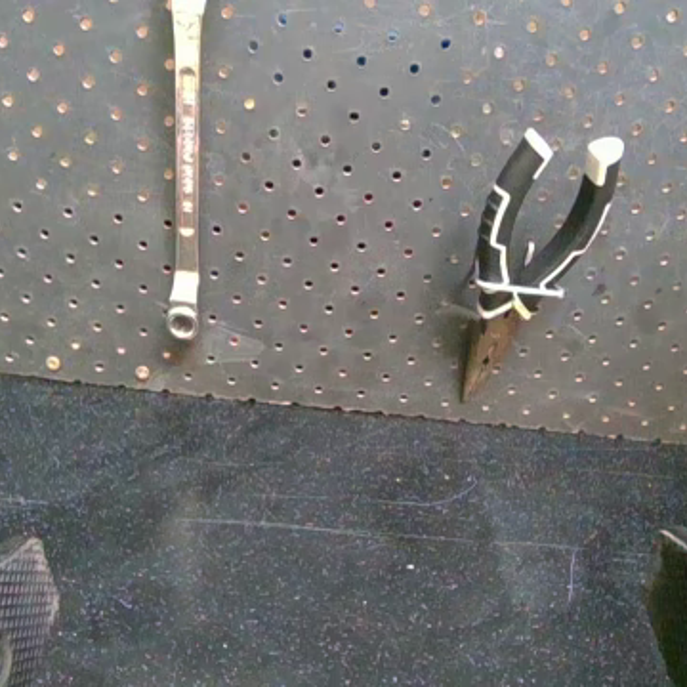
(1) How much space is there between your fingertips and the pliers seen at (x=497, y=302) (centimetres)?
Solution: 24.0
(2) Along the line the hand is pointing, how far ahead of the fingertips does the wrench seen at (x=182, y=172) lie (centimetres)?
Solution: 24.0
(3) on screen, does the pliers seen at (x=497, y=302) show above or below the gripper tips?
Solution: above
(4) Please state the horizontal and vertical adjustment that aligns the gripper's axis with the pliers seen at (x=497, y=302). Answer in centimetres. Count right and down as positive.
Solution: 6.8, 4.7
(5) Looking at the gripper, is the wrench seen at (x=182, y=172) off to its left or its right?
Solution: left
